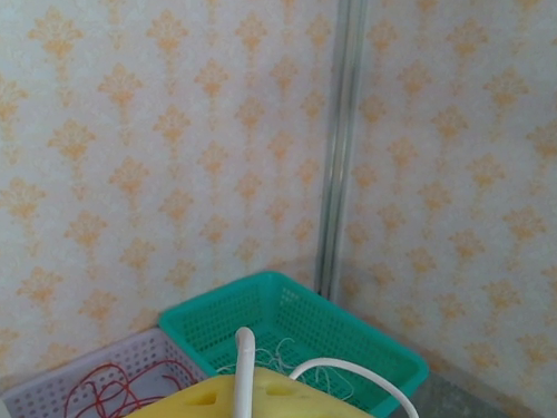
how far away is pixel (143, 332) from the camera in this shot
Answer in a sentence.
Pixel (143, 332) sits 68.8 centimeters from the camera.
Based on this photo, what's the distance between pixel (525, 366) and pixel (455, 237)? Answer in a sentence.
In the real scene, pixel (525, 366) and pixel (455, 237) are separated by 22.6 centimeters, point to point.
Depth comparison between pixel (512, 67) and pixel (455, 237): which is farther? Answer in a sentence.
Between pixel (512, 67) and pixel (455, 237), the one lying at greater depth is pixel (455, 237).
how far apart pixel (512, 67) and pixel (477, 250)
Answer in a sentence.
The 3D distance between pixel (512, 67) and pixel (477, 250) comes to 27.6 centimeters.
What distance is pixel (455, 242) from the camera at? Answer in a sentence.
The scene depth at pixel (455, 242) is 74.9 centimeters.
